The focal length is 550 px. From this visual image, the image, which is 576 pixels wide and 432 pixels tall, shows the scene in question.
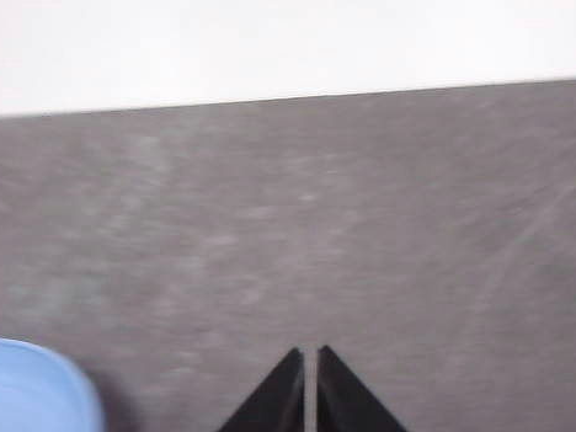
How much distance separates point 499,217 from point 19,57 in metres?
0.643

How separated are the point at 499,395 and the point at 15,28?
72.3cm

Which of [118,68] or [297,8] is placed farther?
[118,68]

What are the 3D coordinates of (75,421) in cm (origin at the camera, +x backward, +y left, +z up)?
(-27.0, 10.2, -9.9)

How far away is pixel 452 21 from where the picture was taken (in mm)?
663

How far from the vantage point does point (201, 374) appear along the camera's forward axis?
1.007ft

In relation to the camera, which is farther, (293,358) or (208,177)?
(208,177)

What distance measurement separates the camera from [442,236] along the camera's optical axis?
1.322 feet

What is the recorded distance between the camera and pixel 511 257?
1.215 feet

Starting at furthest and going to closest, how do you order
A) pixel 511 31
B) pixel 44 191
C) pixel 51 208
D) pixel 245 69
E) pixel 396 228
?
1. pixel 245 69
2. pixel 511 31
3. pixel 44 191
4. pixel 51 208
5. pixel 396 228

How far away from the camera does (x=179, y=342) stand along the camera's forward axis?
0.332 metres

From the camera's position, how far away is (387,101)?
68.4cm

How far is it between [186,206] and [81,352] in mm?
183

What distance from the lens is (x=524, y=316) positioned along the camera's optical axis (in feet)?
1.043

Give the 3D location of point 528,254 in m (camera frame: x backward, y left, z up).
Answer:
(-0.372, -0.164, -0.026)

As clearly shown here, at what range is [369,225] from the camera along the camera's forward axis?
42.8 cm

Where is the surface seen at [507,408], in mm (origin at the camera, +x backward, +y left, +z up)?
(-263, -106, -93)

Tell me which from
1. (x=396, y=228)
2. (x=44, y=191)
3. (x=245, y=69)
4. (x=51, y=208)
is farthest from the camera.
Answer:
(x=245, y=69)

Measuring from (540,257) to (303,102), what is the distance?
16.44 inches

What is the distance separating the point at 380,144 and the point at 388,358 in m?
0.311

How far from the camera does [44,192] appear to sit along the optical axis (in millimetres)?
546

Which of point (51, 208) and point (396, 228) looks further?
point (51, 208)

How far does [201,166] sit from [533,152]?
32.0 centimetres
